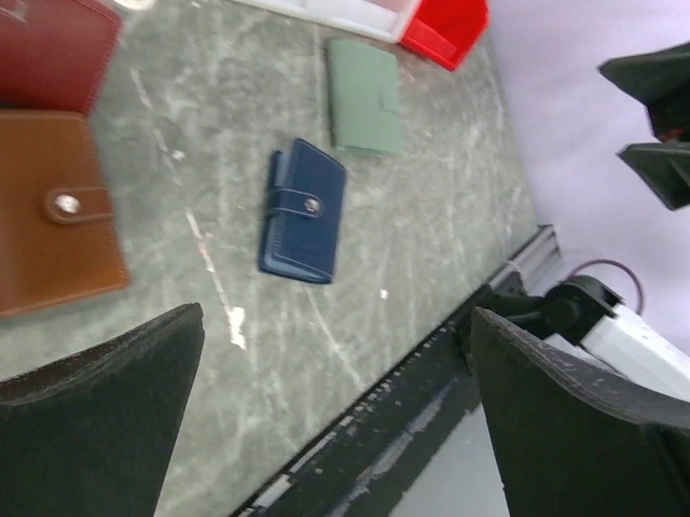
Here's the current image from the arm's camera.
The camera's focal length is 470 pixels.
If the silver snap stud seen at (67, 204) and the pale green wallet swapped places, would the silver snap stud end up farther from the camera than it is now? Yes
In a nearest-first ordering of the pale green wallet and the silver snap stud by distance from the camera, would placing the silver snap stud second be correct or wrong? Wrong
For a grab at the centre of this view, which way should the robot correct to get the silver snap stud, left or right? Left
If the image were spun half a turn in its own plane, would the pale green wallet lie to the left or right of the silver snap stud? Left
